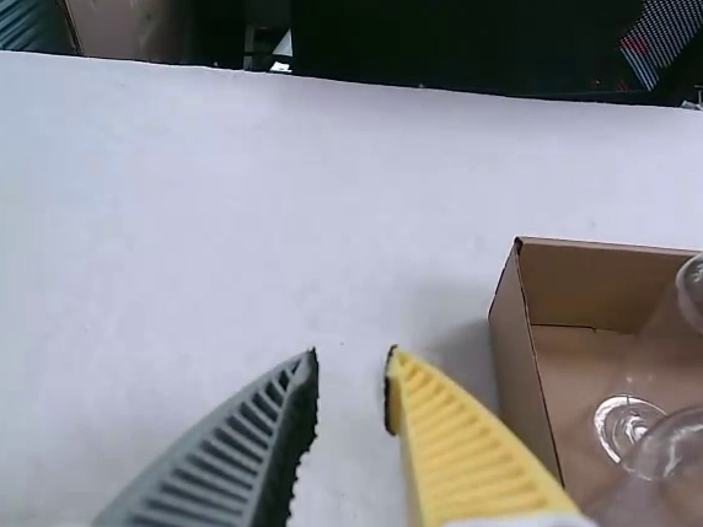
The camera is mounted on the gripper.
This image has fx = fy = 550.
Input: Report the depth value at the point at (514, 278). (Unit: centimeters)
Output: 23.3 centimetres.
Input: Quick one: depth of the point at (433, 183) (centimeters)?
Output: 34.9 centimetres.
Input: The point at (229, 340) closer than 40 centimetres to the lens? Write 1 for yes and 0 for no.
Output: 1
